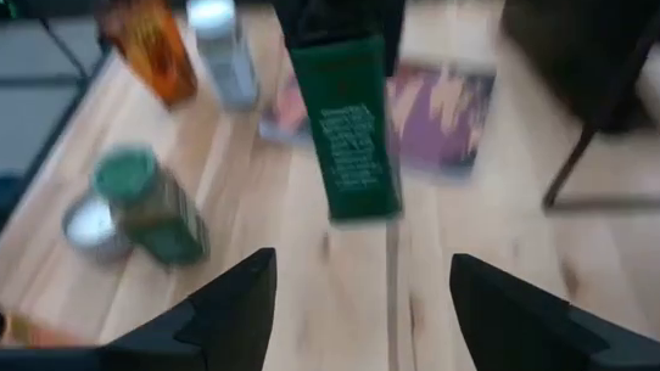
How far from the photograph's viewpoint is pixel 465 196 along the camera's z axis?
0.344m

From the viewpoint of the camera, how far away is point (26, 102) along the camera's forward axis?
1829mm

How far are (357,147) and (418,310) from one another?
0.631 feet

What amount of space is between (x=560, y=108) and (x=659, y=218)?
13.5cm

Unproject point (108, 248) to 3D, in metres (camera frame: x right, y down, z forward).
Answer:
(-0.184, 0.053, 0.324)

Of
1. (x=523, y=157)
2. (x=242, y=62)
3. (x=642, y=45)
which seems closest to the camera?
(x=642, y=45)

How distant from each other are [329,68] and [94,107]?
460 millimetres

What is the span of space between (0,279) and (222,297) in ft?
1.268

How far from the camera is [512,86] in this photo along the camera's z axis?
42.2cm

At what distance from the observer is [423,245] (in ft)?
1.049

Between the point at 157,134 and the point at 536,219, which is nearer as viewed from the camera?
the point at 536,219

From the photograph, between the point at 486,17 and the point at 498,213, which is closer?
the point at 498,213

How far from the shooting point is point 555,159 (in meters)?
0.357

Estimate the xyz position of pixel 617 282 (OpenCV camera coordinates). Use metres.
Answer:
(0.212, 0.072, 0.284)

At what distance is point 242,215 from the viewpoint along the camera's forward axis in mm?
357

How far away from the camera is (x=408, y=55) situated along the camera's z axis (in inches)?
18.64

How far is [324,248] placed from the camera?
32.8 centimetres

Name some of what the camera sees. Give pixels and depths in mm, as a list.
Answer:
- green rectangular tin (351, 125): 132 mm
